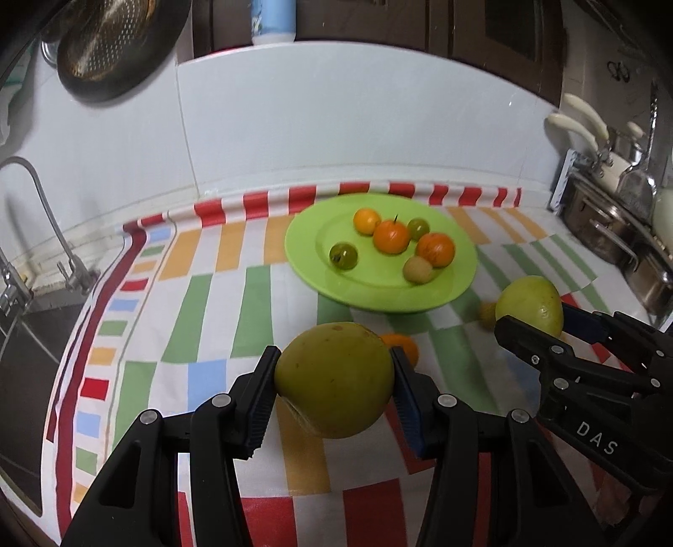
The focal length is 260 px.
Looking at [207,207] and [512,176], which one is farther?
[512,176]

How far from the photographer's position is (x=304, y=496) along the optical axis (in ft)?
0.396

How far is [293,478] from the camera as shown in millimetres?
129

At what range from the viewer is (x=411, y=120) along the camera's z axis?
30.5cm

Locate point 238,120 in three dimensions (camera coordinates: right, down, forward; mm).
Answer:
(-123, -214, 267)

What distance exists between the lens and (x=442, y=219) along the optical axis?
12.47 inches

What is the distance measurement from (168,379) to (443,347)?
23.3 centimetres

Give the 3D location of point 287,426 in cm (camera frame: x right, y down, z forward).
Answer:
(-3.1, 9.6, 15.6)

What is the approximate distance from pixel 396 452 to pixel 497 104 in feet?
1.619

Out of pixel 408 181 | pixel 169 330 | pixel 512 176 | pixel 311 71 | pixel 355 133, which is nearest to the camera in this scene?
pixel 169 330

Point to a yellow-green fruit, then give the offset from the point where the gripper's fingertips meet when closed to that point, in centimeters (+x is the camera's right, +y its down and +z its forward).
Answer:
[334,378], offset (0.1, -0.4, -4.8)

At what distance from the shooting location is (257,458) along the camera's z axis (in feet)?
0.449

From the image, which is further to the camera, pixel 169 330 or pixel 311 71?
pixel 311 71

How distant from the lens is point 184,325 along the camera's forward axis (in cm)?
21.5

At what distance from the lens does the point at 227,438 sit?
0.062 m

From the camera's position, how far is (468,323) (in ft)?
0.712

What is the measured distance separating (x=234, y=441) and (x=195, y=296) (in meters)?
0.217

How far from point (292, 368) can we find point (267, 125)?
0.316 metres
